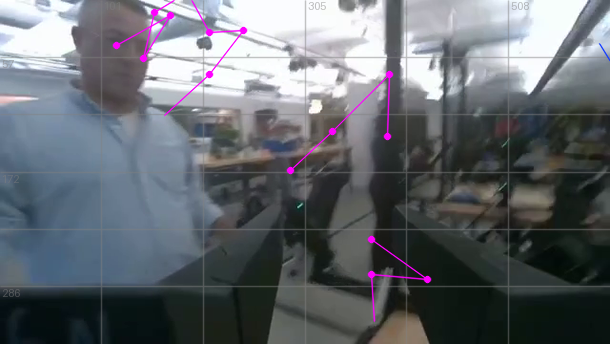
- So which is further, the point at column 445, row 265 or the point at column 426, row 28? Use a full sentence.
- Between the point at column 426, row 28 and the point at column 445, row 265, the one that lies farther from the camera is the point at column 426, row 28.
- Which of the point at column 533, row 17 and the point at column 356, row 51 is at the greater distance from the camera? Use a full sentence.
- Measured from the camera, the farther of the point at column 533, row 17 and the point at column 356, row 51 is the point at column 356, row 51.
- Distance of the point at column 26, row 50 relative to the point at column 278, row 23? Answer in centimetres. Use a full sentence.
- The point at column 278, row 23 and the point at column 26, row 50 are 256 cm apart.
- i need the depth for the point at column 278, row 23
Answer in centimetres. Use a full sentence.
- By my estimate, the point at column 278, row 23 is 368 cm from the camera.
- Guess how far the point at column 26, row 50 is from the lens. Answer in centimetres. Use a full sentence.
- Seen from the camera, the point at column 26, row 50 lies at a depth of 295 cm.
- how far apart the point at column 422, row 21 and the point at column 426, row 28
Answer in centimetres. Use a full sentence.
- The real-world distance between the point at column 422, row 21 and the point at column 426, row 28 is approximately 9 cm.
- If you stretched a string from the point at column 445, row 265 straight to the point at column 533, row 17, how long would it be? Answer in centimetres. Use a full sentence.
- The real-world distance between the point at column 445, row 265 and the point at column 533, row 17 is approximately 425 cm.
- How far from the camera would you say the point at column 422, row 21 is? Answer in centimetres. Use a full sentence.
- From the lens, the point at column 422, row 21 is about 347 cm away.
